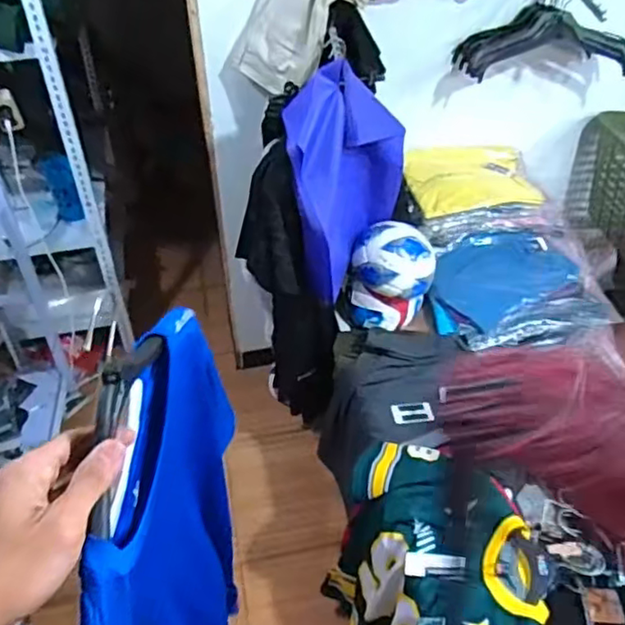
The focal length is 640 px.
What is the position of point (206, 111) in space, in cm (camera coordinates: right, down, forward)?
(-27.3, -51.7, 163.0)

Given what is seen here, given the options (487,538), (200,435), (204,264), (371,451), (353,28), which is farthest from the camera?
(204,264)

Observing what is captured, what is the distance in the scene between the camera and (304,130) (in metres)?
1.289

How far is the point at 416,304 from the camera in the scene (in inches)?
63.42

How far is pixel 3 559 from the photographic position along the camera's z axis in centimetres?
34.5

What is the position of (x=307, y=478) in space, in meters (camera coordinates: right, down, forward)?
(-0.016, 0.486, 1.859)

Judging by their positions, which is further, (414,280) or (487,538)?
(414,280)

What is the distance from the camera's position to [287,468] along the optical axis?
1.884 m

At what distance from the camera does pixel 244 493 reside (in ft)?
5.969

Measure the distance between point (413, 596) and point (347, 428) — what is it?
1.547ft

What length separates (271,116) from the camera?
131.9 cm

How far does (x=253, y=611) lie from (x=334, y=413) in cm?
52.4

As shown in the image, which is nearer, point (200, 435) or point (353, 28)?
point (200, 435)

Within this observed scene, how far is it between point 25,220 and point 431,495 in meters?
1.468

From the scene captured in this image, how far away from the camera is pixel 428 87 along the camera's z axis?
1.656 m

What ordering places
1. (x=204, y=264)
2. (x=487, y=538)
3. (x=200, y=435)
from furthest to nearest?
(x=204, y=264) > (x=487, y=538) > (x=200, y=435)

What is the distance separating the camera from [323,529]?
1.724 metres

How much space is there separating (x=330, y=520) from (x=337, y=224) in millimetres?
836

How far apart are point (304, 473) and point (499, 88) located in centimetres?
120.8

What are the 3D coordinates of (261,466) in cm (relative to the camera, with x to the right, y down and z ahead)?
(-15.3, 45.8, 189.2)

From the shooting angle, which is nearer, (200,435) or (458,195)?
(200,435)

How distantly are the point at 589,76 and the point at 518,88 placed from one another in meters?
0.193

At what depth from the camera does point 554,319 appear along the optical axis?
5.088 ft
